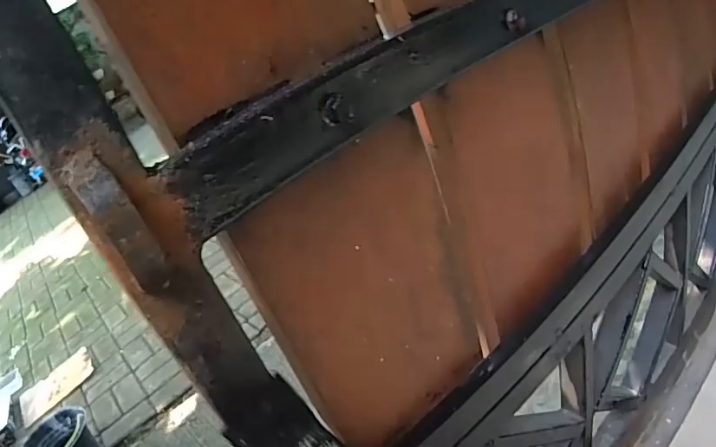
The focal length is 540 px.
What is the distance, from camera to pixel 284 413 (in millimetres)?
273

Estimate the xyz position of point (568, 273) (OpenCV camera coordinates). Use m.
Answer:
(0.209, 0.040, 0.497)

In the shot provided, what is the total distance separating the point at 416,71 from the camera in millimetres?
298

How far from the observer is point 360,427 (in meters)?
0.364

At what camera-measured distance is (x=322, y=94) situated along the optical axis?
263 mm

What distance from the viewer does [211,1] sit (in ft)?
0.778

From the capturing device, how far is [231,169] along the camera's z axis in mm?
239

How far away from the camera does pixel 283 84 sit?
26.8 centimetres

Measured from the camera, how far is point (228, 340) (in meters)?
0.256

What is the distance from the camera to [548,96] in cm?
42.2
